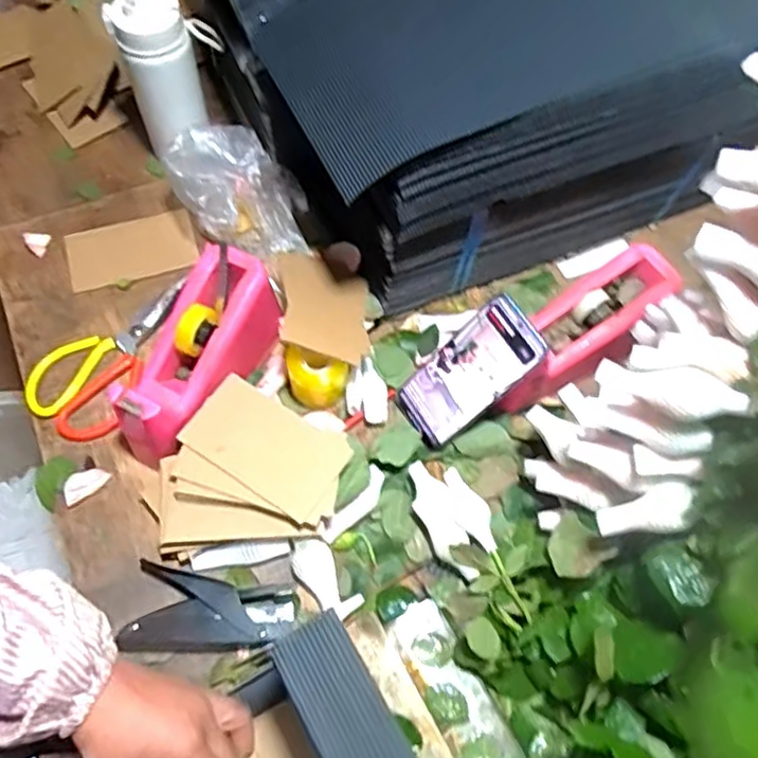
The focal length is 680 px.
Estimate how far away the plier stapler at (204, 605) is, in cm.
58.4
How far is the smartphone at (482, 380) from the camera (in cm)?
63.5
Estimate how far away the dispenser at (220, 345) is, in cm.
64.1
